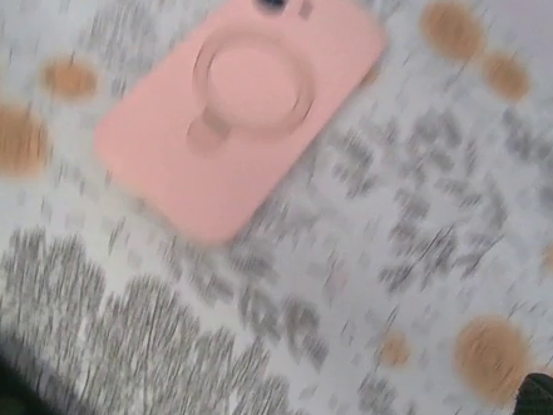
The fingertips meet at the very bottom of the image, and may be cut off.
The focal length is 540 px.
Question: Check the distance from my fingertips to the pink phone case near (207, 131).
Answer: My estimate: 15.9 cm.

